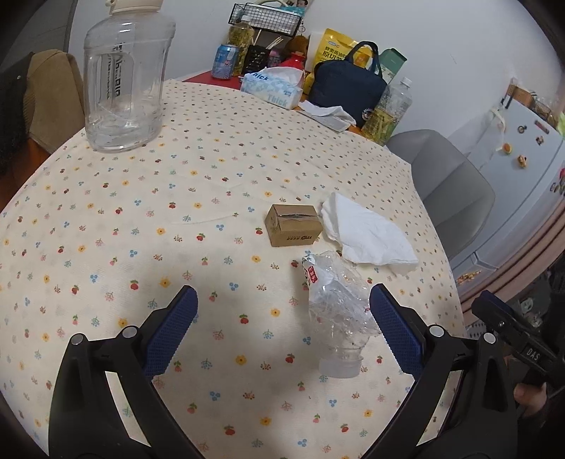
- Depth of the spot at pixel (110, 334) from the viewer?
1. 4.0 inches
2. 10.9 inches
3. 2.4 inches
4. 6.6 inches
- 1
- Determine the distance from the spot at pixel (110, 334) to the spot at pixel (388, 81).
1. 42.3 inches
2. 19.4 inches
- 1
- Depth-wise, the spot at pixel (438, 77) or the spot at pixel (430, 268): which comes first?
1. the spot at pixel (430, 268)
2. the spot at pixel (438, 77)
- 1
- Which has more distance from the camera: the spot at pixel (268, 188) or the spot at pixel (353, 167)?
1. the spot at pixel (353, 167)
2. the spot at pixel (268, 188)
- 1
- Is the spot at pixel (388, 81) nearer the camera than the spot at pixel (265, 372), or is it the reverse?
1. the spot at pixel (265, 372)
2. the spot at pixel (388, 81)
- 1
